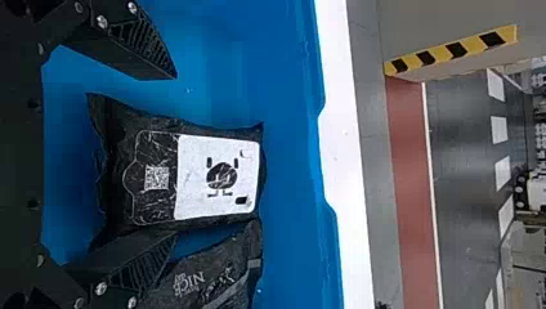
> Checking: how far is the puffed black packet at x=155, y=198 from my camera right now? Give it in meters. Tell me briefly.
Estimated at 0.18 metres.
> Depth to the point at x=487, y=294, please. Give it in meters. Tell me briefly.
Somewhere near 4.28 metres.
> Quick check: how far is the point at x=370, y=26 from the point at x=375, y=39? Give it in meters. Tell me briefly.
0.11 metres
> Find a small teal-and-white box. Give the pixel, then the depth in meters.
I'd need a view that shows the small teal-and-white box, and this one doesn't.
